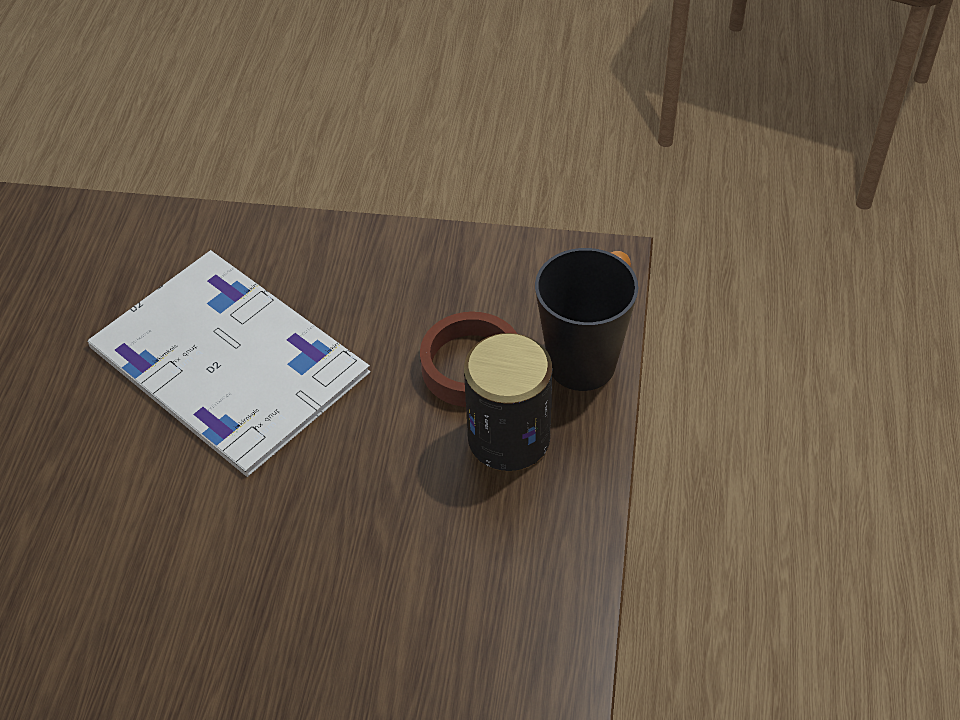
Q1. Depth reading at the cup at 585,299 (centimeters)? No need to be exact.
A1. 119 cm

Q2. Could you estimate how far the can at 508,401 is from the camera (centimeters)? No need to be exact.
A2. 106 cm

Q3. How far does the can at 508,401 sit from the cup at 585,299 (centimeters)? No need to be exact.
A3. 18 cm

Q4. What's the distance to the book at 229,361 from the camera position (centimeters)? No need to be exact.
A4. 121 cm

